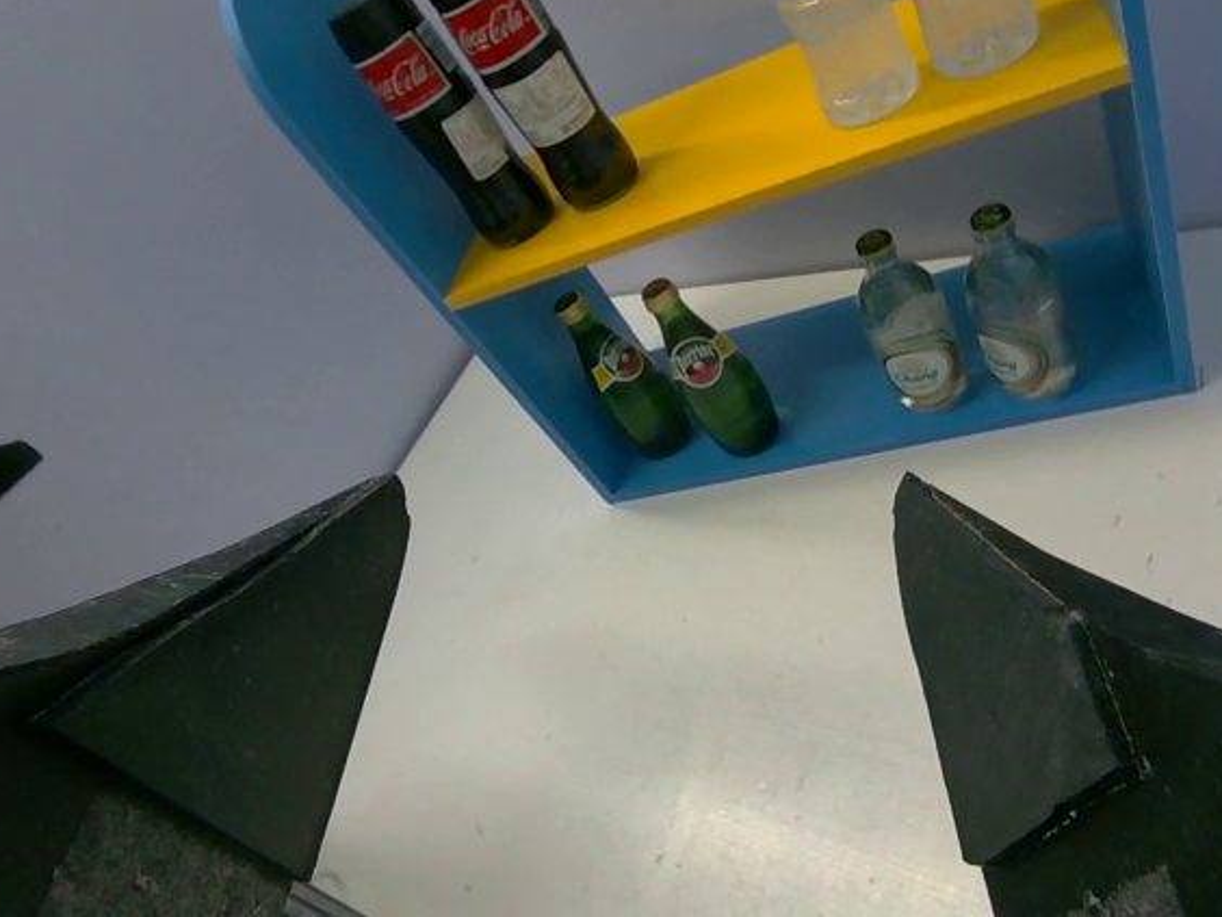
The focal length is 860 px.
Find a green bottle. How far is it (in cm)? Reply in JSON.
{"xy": [724, 391], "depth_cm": 71.3}
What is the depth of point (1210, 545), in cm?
53.5
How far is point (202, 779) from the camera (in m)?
0.088
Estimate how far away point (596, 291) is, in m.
0.848
